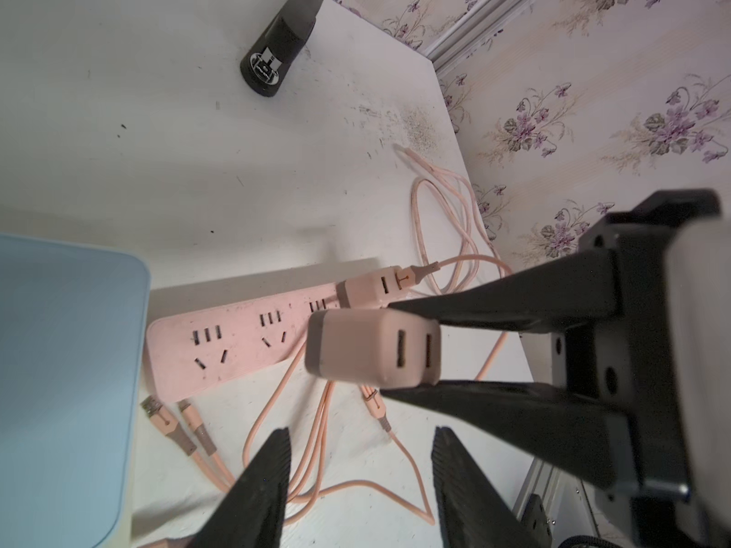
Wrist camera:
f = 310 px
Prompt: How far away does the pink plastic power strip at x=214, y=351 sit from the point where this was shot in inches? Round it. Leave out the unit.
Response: 7

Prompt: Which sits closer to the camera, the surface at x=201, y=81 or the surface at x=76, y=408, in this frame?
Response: surface at x=76, y=408

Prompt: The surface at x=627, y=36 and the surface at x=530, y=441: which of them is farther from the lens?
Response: surface at x=627, y=36

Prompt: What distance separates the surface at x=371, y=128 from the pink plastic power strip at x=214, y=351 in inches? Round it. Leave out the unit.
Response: 13

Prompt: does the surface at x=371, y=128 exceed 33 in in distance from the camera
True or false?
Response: false

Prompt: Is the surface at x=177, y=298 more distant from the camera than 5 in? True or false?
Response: true

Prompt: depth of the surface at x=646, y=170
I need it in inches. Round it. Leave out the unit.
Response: 20

